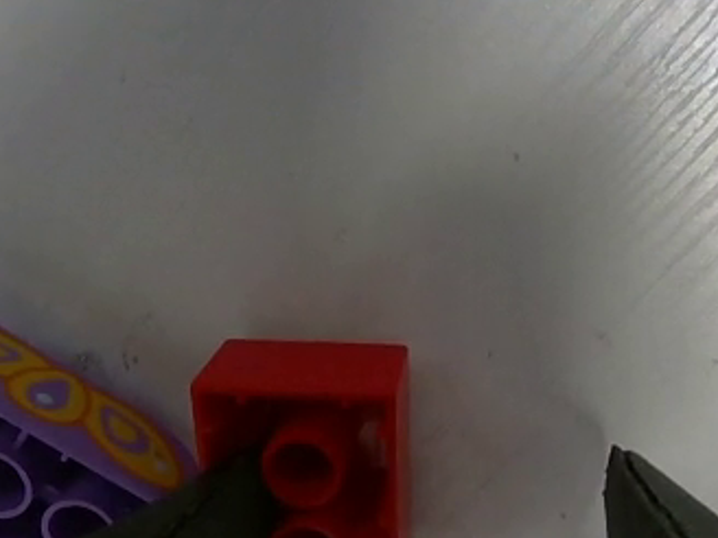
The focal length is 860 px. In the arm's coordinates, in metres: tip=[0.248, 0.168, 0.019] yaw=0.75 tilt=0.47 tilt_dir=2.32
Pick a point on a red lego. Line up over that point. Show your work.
Red lego: at (325, 405)
Where the gripper would land: (439, 440)
Gap right in the picture: about -0.018 m
Gap up in the picture: about 0.014 m
Picture right, in the arm's axes = (cos(yaw), sin(yaw)) = (cos(0.75), sin(0.75)) = (0.732, 0.682)
Picture up, in the arm's axes = (-sin(yaw), cos(yaw)) = (-0.682, 0.732)
Move = gap right * picture right + gap up * picture up = -0.018 * (0.732, 0.682) + 0.014 * (-0.682, 0.732) = (-0.023, -0.002) m
Goal = tip + move = (0.248, 0.168) + (-0.023, -0.002) = (0.225, 0.166) m
Distance to move = sqrt((-0.023)^2 + (-0.002)^2) = 0.023 m
Lined up before moving (within 0.02 m)? 0.023 >= 0.02, so no
